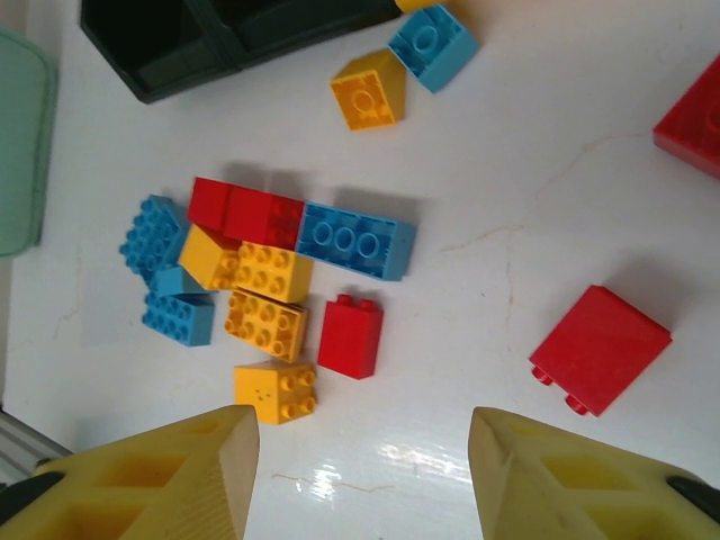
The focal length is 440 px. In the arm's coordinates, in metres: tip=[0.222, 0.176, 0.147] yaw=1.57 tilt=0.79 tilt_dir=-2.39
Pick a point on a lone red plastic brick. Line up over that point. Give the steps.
Lone red plastic brick: pixel (600, 347)
Where the gripper would land: (528, 360)
Gap right in the picture ≈ 0.033 m
Gap up in the picture ≈ 0.010 m
Picture right, in the arm's axes = (cos(yaw), sin(yaw)) = (cos(1.57), sin(1.57)) = (0.001, 1.000)
Picture up, in the arm's axes = (-sin(yaw), cos(yaw)) = (-1.000, 0.001)
Move = gap right × picture right + gap up × picture up = 0.033 × (0.001, 1.000) + 0.010 × (-1.000, 0.001) = (-0.010, 0.033) m
Goal = tip + move = (0.222, 0.176) + (-0.010, 0.033) = (0.212, 0.209) m
Length of the move = √((-0.010)² + 0.033²) = 0.034 m
Lined up already (within 0.02 m)? 0.034 ≥ 0.02, so no
